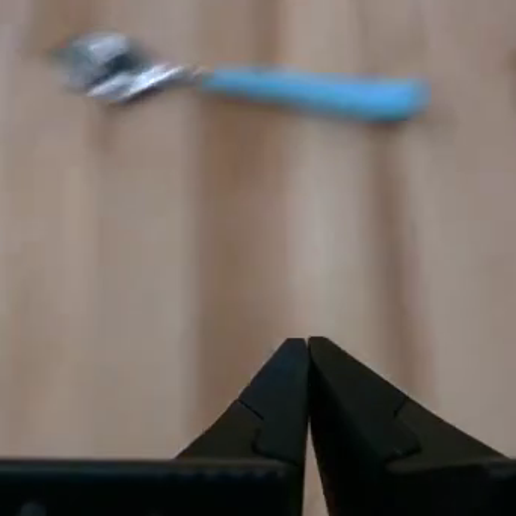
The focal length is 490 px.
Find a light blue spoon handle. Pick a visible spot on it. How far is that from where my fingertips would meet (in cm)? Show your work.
Where the fingertips would meet: pixel (311, 361), depth ≈ 11.0 cm
Light blue spoon handle: pixel (377, 100), depth ≈ 19.9 cm
Forward = object depth - fingertip depth = 19.9 - 11.0 = 8.9 cm
Right of the fingertips ≈ 3.6 cm
Down from the fingertips ≈ -9.1 cm
Total distance = sqrt(forward^2 + right^2 + down^2) = sqrt(8.9^2 + 3.6^2 + (-9.1)^2) = 13.2 cm
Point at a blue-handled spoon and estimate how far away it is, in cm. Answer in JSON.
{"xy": [113, 73], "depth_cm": 21.1}
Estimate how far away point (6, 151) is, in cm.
21.3
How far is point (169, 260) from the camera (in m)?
0.196
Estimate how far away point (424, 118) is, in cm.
20.8
